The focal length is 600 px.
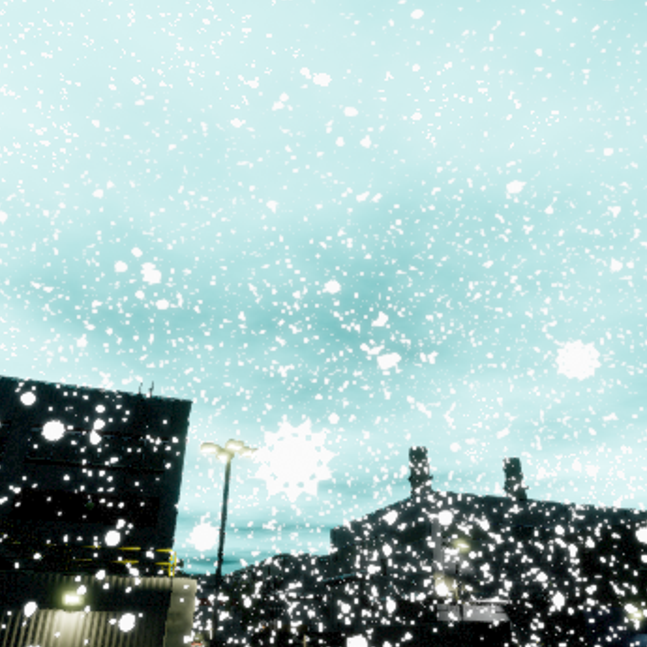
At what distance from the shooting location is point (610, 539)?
49.1 m

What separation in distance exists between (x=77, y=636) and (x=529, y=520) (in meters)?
48.1

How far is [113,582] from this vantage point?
77.3 ft

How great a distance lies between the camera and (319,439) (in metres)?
0.96

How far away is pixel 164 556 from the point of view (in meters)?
31.7

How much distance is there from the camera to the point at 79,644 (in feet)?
73.4

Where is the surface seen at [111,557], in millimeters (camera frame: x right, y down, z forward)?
(-10478, 11632, 30637)

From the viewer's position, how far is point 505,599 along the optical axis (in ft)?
176

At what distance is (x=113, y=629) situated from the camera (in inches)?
902

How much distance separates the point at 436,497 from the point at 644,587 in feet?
74.1

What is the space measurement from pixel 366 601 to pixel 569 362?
6606cm

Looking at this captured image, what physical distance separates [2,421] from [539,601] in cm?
4705

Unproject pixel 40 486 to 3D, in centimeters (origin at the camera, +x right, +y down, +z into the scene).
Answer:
(-1433, 827, 3124)

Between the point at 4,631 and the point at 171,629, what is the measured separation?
5.70m

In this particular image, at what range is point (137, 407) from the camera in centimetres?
3420

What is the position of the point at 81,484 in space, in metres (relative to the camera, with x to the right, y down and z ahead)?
(-12.53, 8.38, 31.93)

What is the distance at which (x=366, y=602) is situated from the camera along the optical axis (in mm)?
61901
